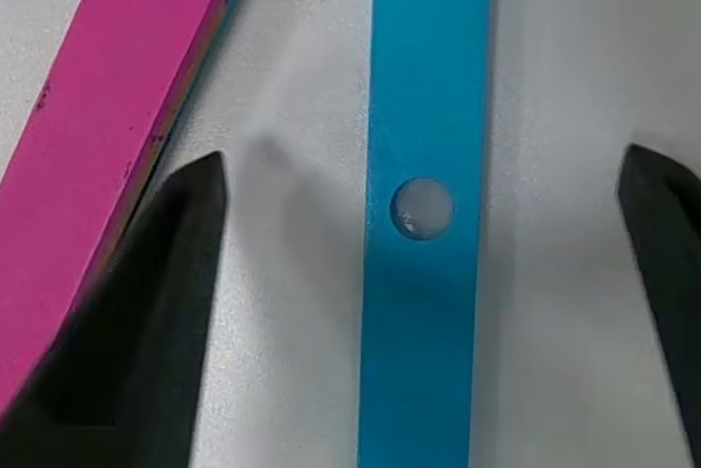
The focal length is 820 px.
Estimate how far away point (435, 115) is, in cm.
12.7
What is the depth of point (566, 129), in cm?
13.1
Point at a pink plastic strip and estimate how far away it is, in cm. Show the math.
Position in the image: (130, 55)
Endpoints: (38, 94), (158, 147)
Size in the image = sqrt((158 - 38)^2 + (147 - 94)^2) = 131 px
Physical size: about 2.1 cm
Distance = focal length * physical size / size in the image = 820 * 2.1 / 131 = 13.1 cm
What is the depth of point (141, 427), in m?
0.087
